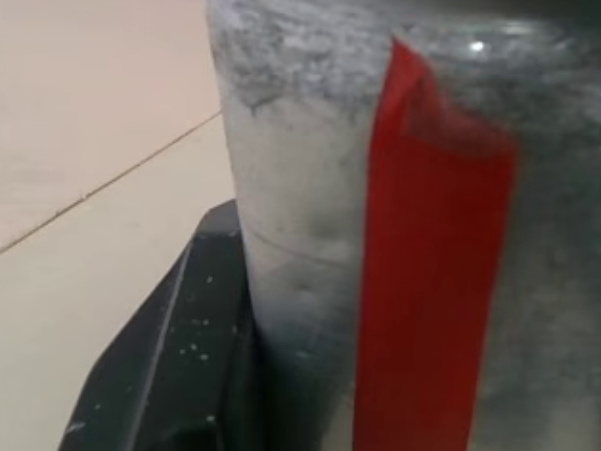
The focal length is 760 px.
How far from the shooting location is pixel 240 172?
0.063m

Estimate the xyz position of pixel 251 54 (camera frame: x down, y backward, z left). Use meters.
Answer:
(-0.013, -0.057, 0.004)

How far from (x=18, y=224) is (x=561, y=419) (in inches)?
13.09

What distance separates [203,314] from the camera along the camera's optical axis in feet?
0.224

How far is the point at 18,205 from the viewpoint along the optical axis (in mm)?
374

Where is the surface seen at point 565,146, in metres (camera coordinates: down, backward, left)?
(-0.006, -0.052, -0.019)

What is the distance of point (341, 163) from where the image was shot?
0.056m

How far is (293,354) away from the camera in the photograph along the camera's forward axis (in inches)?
2.59

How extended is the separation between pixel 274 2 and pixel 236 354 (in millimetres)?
29

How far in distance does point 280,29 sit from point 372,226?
1.6 cm

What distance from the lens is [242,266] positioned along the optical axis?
0.241ft

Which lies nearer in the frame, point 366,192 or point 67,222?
point 366,192

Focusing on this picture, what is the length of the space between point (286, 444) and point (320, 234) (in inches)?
0.98

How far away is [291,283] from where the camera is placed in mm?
62

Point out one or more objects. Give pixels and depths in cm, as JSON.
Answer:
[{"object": "jar", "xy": [481, 283], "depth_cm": 5.5}]

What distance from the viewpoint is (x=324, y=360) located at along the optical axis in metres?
0.063

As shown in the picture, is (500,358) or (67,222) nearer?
(500,358)
